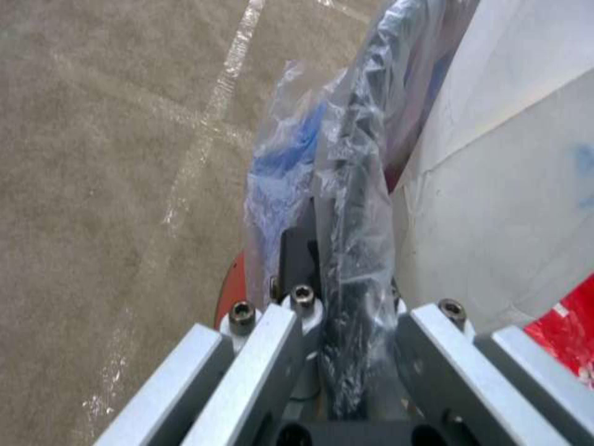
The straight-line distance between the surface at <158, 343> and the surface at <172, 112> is 37.3 cm.
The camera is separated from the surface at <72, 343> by 41.0 cm.
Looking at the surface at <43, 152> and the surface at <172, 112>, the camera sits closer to the surface at <43, 152>.
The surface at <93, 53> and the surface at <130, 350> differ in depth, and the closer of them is the surface at <130, 350>.
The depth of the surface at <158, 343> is 43.8 cm.
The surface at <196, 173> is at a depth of 58.4 cm.
